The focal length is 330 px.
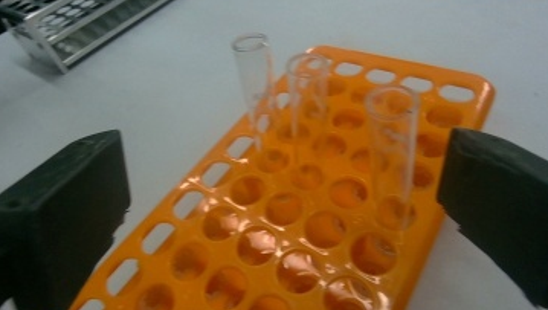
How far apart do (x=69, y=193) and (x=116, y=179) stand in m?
0.018

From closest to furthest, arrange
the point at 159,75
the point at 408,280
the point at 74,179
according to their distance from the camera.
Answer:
the point at 74,179 → the point at 408,280 → the point at 159,75

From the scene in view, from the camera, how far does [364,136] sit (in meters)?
0.183

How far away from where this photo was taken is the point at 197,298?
0.458ft

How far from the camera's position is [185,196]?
0.183 metres

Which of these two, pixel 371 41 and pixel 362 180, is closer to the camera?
pixel 362 180

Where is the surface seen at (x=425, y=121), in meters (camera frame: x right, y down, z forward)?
(0.082, -0.018, 0.184)

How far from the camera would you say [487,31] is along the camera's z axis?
0.997 ft

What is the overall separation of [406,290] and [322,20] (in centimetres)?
31.2

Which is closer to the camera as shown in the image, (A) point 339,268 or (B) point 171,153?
(A) point 339,268

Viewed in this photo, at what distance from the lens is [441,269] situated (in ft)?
0.589

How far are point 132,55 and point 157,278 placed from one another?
32.3cm

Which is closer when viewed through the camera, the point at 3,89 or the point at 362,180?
the point at 362,180

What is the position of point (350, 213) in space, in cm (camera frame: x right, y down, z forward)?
(3.5, 2.6, 15.4)

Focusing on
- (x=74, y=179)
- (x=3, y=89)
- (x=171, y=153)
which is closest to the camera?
(x=74, y=179)

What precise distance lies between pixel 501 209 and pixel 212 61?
32.1cm

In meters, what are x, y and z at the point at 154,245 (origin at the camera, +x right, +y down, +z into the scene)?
(-0.064, 0.048, 0.175)

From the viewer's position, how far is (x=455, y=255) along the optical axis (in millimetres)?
182

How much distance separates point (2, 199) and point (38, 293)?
0.019 meters

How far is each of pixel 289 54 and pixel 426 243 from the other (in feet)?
0.794

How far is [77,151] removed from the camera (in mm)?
75

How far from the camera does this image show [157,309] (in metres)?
0.144

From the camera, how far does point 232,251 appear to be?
0.150 meters
